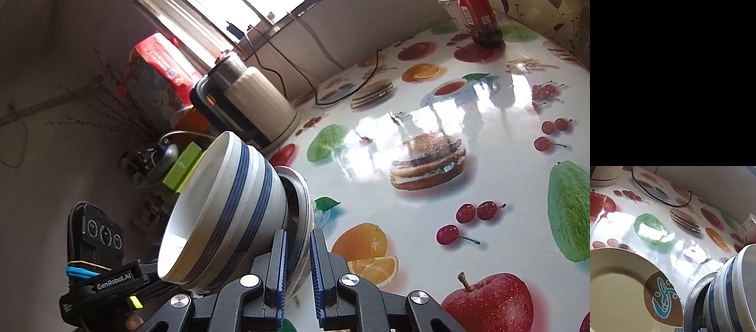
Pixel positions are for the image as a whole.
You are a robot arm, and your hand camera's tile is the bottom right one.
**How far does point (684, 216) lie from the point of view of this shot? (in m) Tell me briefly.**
Looking through the camera, point (684, 216) is about 0.477 meters away.

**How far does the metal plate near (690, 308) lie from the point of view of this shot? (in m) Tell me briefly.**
Looking through the camera, the metal plate near (690, 308) is about 0.123 meters away.

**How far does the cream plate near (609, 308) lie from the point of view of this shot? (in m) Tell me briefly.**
Looking through the camera, the cream plate near (609, 308) is about 0.181 meters away.

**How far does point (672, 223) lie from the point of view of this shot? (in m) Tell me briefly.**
Looking through the camera, point (672, 223) is about 0.414 meters away.

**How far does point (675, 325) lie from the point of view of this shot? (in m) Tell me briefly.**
Looking through the camera, point (675, 325) is about 0.197 meters away.

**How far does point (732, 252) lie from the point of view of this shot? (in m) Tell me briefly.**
Looking through the camera, point (732, 252) is about 0.507 meters away.

